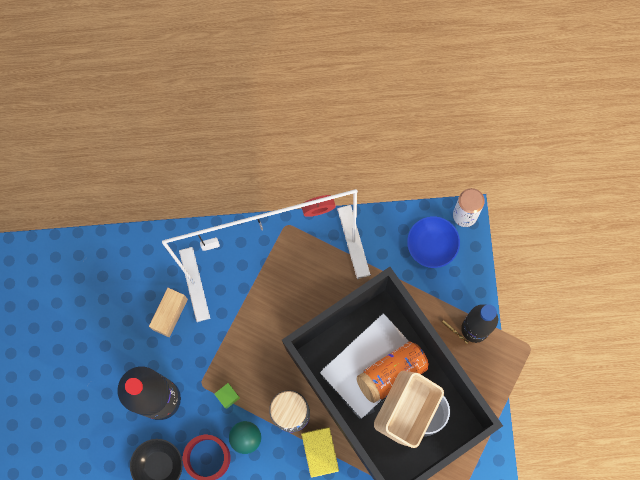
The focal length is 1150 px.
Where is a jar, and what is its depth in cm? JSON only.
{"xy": [289, 411], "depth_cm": 226.3}
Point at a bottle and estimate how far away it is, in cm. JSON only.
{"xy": [480, 323], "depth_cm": 224.4}
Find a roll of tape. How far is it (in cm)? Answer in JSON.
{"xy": [321, 205], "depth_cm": 207.8}
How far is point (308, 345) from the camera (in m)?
2.414
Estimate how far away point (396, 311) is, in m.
2.425
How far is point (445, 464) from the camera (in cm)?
219.2
